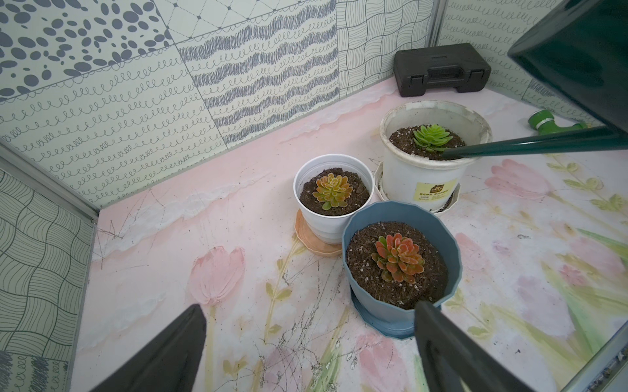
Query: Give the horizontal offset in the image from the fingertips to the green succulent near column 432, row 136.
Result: About 211 millimetres right, I think.
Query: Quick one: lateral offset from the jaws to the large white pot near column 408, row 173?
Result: Best guess: 162 millimetres right.
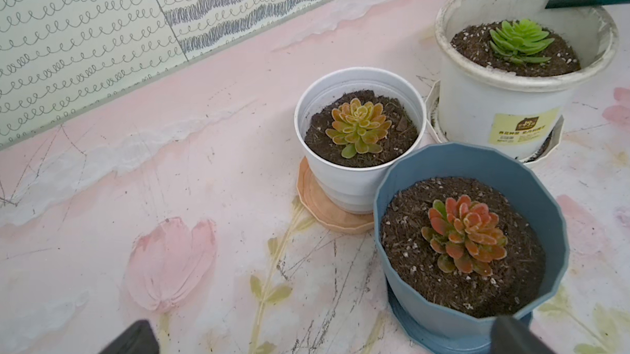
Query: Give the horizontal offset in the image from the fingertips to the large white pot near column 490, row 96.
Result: About 164 millimetres right, I think.
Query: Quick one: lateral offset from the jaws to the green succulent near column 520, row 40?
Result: Best guess: 206 millimetres right.
